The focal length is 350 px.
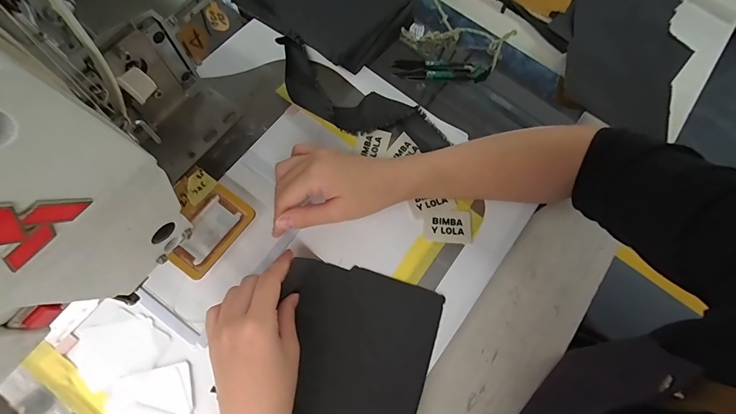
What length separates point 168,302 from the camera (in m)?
0.32

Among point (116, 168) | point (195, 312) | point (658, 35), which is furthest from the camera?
point (658, 35)

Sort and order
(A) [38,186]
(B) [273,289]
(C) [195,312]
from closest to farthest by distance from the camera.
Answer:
1. (A) [38,186]
2. (B) [273,289]
3. (C) [195,312]

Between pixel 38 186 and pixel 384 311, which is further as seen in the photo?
pixel 384 311

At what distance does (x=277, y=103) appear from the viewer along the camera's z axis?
15.15 inches

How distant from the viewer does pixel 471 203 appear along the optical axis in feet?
1.19

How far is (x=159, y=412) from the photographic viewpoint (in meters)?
0.29

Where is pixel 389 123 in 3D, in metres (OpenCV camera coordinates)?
(0.023, -0.090, 0.377)

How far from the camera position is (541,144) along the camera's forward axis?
330 mm

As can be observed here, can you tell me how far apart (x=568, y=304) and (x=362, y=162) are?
266 mm

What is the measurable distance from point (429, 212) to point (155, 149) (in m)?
0.27

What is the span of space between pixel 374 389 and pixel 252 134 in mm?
281

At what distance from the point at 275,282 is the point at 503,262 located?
234 mm

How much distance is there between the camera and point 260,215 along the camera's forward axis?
34.7cm

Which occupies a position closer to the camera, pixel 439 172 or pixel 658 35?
pixel 439 172

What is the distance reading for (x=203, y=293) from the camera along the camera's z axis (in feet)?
1.06

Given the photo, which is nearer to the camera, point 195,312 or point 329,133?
point 195,312

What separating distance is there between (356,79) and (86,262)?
12.21 inches

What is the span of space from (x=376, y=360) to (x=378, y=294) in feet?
0.20

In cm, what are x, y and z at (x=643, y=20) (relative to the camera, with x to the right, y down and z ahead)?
(39.2, -26.5, 49.7)

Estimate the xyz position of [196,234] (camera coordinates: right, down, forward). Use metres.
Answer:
(-0.167, 0.027, 0.340)

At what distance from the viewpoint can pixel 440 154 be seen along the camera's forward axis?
340 millimetres

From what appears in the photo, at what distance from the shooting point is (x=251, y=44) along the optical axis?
0.41 m
